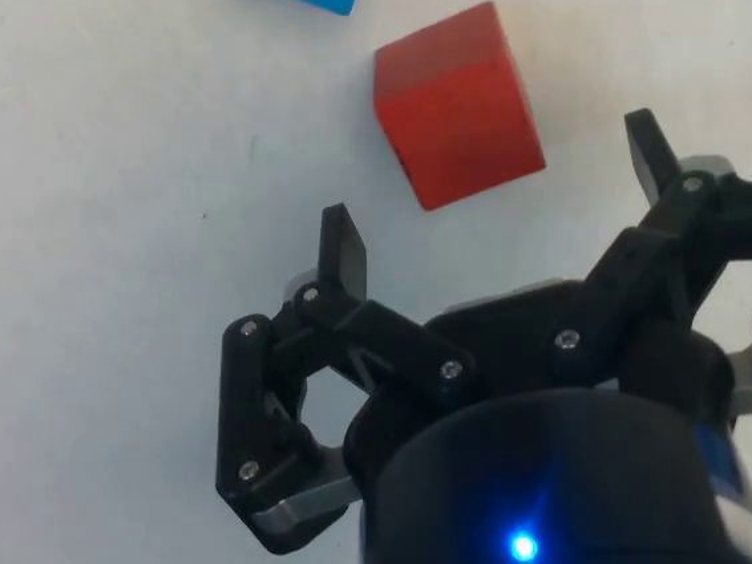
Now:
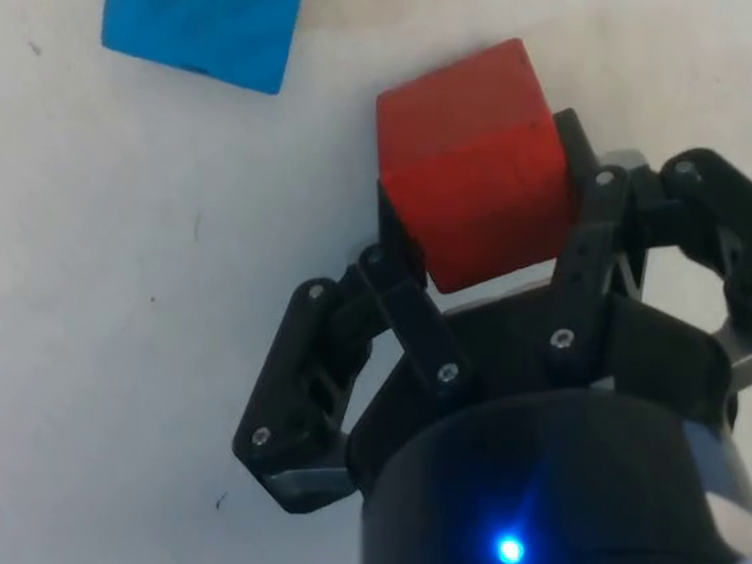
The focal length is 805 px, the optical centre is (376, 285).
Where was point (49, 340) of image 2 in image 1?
[106, 247]
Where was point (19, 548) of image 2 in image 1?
[50, 452]
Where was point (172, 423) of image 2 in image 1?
[207, 339]
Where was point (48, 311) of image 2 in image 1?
[108, 219]
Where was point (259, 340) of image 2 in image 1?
[296, 264]
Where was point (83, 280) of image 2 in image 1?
[143, 192]
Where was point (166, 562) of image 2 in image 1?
[185, 477]
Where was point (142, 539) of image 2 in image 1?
[166, 452]
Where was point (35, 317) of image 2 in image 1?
[96, 224]
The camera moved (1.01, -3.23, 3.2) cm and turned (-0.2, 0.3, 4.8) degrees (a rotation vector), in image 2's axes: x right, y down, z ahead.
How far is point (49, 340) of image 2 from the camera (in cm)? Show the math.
Match in image 1: (106, 247)
Lens distortion: small
With the camera's turn undone = (106, 247) rotated by (0.2, -0.3, -4.8) degrees = (99, 267)
Disparity in y = 267 - 340 = -73 px
Pixels from centre = 267 - 285 = -18 px
Depth = (focal length * move down - pixels from centre * move ahead) / disparity = (805 * (-3.23) - (-18) * 3.2) / (-73) = (-2600.15 - (-57.6)) / (-73) = -2542.55 / (-73) = 34.8 cm
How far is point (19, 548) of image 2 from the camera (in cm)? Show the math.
Match in image 1: (50, 452)
Lens distortion: small
With the camera's turn undone = (50, 452) rotated by (0.2, -0.3, -4.8) degrees = (60, 476)
Disparity in y = 476 - 548 = -72 px
Pixels from centre = 476 - 285 = 191 px
Depth = (focal length * move down - pixels from centre * move ahead) / disparity = (805 * (-3.23) - 191 * 3.2) / (-72) = (-2600.15 - 611.2) / (-72) = -3211.35 / (-72) = 44.6 cm
